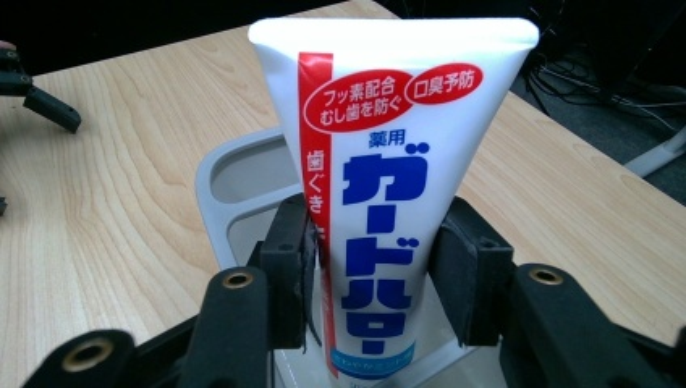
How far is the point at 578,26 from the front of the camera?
160.0 centimetres

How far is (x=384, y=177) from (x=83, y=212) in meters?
0.277

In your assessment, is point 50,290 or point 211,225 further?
point 50,290

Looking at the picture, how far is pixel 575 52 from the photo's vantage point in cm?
174.1

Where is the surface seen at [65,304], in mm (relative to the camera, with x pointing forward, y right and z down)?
(218, -173, 69)

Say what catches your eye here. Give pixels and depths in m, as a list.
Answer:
- tube (381, 201): 0.076 m

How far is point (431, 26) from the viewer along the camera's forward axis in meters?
0.063

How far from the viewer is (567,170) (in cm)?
31.3

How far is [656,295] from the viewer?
0.242 m

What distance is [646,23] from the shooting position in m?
1.312

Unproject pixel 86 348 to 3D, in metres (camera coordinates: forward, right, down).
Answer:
(0.054, -0.040, 0.024)

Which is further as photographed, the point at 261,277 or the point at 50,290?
the point at 50,290

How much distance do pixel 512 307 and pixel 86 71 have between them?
1.492 feet

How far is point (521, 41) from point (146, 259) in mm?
254

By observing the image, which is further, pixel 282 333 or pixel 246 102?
pixel 246 102

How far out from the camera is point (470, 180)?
0.301m

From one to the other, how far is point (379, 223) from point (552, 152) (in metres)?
0.315

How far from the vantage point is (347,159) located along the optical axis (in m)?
0.071
